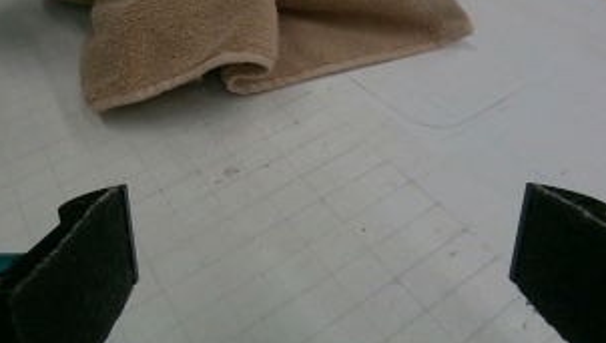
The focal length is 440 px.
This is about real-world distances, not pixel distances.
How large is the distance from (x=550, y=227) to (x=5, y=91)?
0.352 m

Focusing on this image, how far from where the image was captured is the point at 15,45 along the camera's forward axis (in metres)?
0.348

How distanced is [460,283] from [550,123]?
0.433 ft

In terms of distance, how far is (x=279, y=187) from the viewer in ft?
0.792

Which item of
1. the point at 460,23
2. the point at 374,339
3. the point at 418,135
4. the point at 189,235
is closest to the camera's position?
the point at 374,339

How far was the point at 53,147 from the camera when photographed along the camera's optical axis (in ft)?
0.877

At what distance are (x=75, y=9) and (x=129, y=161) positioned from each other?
0.213 metres

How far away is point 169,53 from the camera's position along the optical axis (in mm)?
256

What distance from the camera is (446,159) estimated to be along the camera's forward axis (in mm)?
255

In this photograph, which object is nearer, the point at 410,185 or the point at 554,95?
the point at 410,185

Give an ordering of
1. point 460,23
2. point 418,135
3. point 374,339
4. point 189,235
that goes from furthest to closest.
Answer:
point 460,23
point 418,135
point 189,235
point 374,339

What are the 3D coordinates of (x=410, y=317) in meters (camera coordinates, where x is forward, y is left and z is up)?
(0.193, -0.047, -0.065)

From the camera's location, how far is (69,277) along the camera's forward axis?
0.232 ft

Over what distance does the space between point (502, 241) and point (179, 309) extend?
16.0cm

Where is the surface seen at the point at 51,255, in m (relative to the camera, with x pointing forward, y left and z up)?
(0.067, 0.041, -0.014)

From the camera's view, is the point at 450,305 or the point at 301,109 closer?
the point at 450,305

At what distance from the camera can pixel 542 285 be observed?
9.1 cm

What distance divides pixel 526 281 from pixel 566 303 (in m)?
0.012

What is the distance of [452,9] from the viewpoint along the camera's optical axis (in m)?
0.320

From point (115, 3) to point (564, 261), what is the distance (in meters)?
0.270

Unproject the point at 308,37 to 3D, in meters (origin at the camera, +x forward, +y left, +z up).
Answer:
(0.327, -0.003, 0.099)

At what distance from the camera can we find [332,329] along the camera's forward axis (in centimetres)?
18.9

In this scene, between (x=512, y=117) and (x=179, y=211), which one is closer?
(x=179, y=211)
